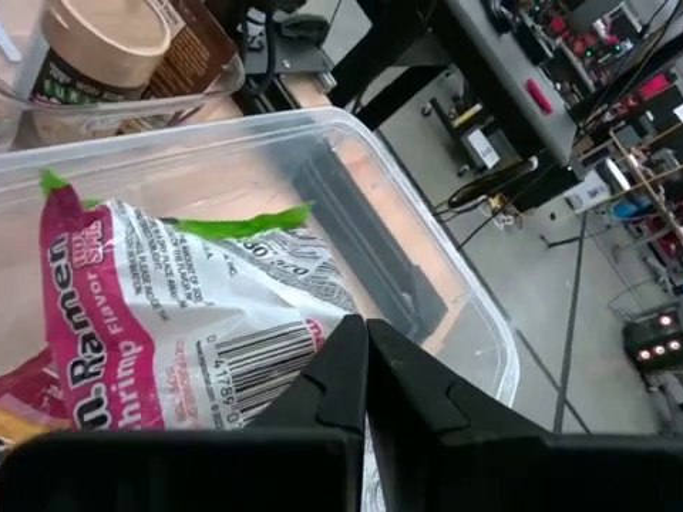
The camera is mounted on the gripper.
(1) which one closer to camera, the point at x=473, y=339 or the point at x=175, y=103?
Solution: The point at x=175, y=103.
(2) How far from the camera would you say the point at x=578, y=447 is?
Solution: About 36 mm.
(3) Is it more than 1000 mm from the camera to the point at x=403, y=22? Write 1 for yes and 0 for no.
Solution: 0
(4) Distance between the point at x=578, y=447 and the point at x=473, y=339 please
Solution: About 268 mm.
